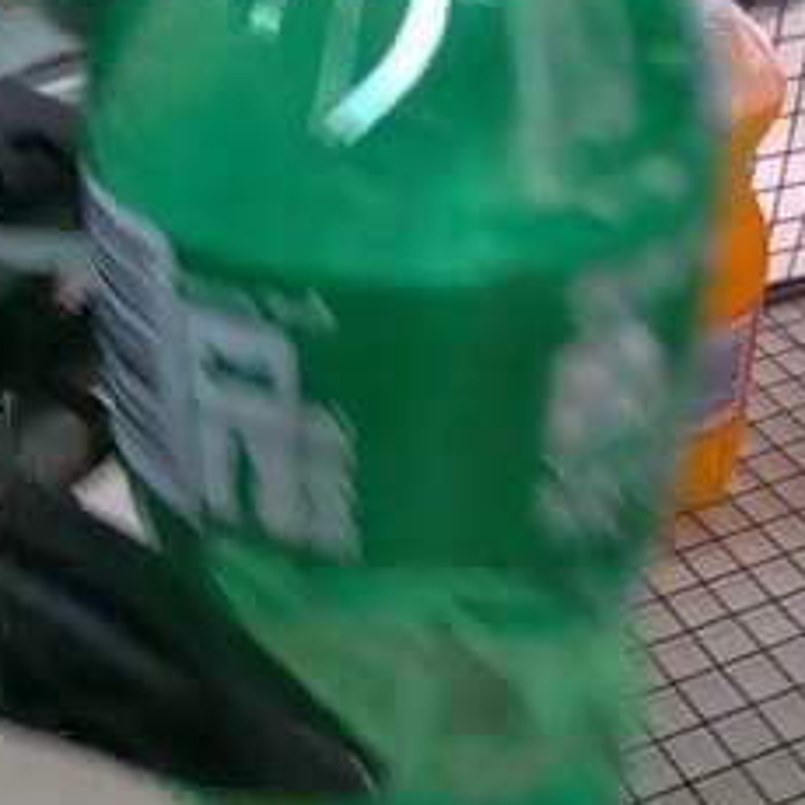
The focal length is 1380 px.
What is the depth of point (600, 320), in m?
0.123
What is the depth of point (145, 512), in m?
0.146
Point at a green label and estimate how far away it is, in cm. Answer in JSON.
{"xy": [320, 421], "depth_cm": 12.4}
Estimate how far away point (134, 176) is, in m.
0.125
